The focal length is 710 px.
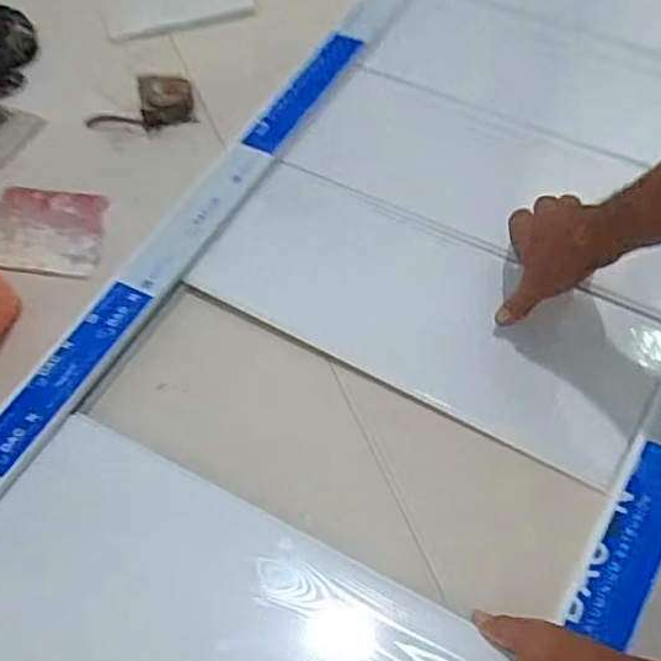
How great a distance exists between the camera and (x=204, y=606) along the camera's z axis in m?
0.574

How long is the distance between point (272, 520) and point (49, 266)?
423 millimetres

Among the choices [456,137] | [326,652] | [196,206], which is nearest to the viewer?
[326,652]

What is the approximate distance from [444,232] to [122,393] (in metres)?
0.416

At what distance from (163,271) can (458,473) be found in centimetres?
38.0

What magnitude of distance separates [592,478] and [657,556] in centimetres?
10.4

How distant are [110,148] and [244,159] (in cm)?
21.0

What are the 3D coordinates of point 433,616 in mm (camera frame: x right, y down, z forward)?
(87, 240, 575)

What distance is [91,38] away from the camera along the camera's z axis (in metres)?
1.077

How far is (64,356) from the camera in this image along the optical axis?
28.52 inches

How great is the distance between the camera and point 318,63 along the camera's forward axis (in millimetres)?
965

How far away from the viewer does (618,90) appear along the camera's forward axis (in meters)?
1.014

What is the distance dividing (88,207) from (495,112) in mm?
533

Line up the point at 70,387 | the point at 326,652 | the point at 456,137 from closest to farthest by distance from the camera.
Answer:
the point at 326,652 < the point at 70,387 < the point at 456,137

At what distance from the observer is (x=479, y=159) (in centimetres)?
93.3

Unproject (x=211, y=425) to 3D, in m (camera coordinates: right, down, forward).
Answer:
(-0.125, 0.100, 0.734)

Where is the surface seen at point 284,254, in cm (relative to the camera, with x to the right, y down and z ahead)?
(-5.3, -8.3, 82.9)

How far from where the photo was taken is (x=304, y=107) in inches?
36.95

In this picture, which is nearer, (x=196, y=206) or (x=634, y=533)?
(x=634, y=533)

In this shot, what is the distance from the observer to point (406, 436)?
71.4 centimetres

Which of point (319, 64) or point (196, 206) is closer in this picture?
point (196, 206)

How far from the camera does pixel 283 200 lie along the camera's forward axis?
871 millimetres

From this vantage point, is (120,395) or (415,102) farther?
(415,102)
